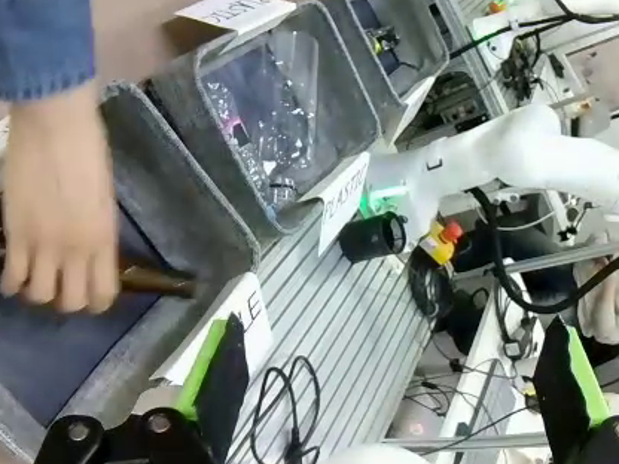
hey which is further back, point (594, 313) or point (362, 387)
point (594, 313)
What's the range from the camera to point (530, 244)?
88.5 in
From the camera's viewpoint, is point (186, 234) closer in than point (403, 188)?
yes
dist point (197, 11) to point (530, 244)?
80.1 in
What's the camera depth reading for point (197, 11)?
22.6 in
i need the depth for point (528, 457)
47.6 in
